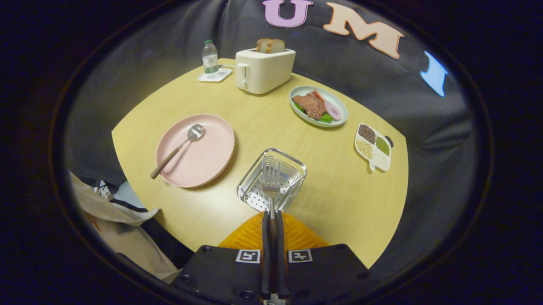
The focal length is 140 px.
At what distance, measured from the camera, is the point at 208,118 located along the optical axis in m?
0.33

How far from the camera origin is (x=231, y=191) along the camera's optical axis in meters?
0.28

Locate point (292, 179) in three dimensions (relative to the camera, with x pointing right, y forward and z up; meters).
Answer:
(0.038, 0.298, -0.055)

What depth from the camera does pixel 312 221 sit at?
26.8 centimetres

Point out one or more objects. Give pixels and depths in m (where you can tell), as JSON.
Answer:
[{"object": "wire cutlery holder", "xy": [254, 192]}, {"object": "pink plate", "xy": [208, 156], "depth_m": 0.306}]

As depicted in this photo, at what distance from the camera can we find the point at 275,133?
366mm

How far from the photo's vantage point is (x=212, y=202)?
268 mm

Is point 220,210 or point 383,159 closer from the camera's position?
point 220,210

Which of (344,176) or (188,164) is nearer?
(188,164)

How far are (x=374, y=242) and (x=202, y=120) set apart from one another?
0.63 metres

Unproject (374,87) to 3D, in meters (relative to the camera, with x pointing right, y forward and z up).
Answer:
(0.462, 0.437, 0.374)

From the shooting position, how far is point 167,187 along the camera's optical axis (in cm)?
26.6

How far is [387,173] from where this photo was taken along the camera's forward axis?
0.34 metres

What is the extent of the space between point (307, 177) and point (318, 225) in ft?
0.43

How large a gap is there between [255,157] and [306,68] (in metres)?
0.62

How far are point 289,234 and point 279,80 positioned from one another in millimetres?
508

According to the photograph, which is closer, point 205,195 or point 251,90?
point 205,195

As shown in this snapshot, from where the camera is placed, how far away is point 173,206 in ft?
0.82
